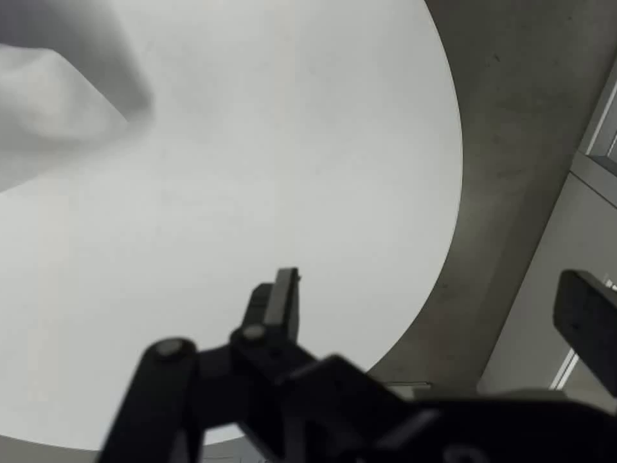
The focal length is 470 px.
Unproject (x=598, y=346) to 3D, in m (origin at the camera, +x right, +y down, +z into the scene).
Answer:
(0.084, 0.033, 0.131)

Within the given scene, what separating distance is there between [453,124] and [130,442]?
1.697ft

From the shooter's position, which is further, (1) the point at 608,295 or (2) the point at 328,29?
(2) the point at 328,29

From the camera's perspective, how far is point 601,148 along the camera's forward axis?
134.4 centimetres

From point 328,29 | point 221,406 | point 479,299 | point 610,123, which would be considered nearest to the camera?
point 221,406

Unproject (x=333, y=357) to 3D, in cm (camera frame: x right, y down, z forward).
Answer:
(0.5, 2.7, 10.0)

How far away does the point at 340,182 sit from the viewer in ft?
1.875

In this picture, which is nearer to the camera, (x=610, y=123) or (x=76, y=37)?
(x=76, y=37)

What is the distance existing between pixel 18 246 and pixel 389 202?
46.7 cm

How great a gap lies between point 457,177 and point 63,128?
1.378 feet

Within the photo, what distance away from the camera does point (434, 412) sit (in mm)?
84

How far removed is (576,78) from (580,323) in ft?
4.545

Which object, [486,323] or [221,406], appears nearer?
[221,406]

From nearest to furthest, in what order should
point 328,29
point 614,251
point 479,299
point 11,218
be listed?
point 328,29 < point 11,218 < point 614,251 < point 479,299

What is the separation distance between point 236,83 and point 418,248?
304 mm

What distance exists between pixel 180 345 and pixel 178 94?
457 millimetres

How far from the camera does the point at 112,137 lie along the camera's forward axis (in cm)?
46.8

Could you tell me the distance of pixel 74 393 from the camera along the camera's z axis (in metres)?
0.755

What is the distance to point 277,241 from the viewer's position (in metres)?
0.613

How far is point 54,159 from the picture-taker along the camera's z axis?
41.6 cm

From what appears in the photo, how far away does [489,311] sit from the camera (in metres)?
1.683

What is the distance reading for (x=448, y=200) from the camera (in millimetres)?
582

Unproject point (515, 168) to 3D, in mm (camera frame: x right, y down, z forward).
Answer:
(628, -190, 1393)
